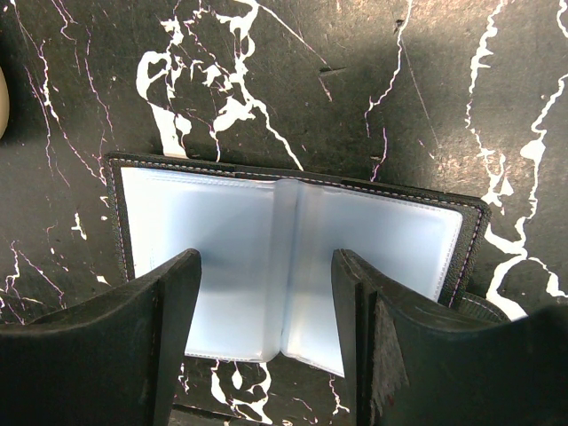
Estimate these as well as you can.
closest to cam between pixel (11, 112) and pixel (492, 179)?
pixel (492, 179)
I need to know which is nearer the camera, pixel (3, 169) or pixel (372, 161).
pixel (372, 161)
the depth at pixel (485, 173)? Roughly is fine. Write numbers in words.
thirteen centimetres
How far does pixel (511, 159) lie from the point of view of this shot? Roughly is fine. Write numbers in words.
twelve centimetres
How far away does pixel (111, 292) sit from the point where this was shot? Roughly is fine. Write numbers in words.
nine centimetres
